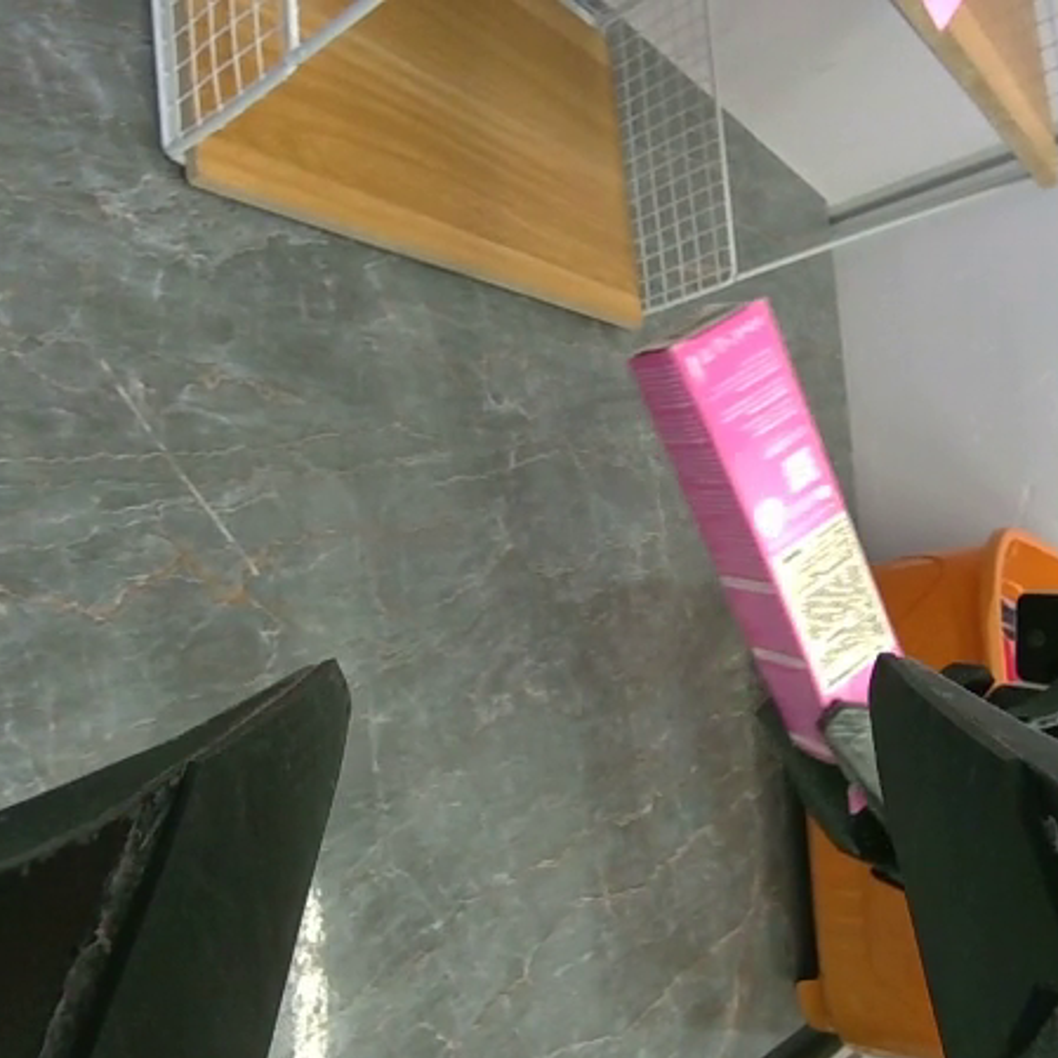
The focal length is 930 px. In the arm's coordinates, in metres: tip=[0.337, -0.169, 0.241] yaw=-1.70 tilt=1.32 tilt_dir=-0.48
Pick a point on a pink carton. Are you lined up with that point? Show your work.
Pink carton: pixel (722, 387)
Spot straight below the gripper: (26, 751)
Offset right in the picture ≈ 0.104 m
Offset up in the picture ≈ 0.104 m
Picture right, in the arm's axes = (cos(yaw), sin(yaw)) = (cos(-1.70), sin(-1.70)) = (-0.129, -0.992)
Picture up, in the arm's axes = (-sin(yaw), cos(yaw)) = (0.992, -0.129)
Move = offset right × picture right + offset up × picture up = 0.104 × (-0.129, -0.992) + 0.104 × (0.992, -0.129) = (0.090, -0.117) m
New position = tip + move = (0.337, -0.169) + (0.090, -0.117) = (0.427, -0.286) m
Length of the move = √(0.090² + (-0.117)²) = 0.148 m
Lined up (within 0.02 m)? 0.148 ≥ 0.02, so no
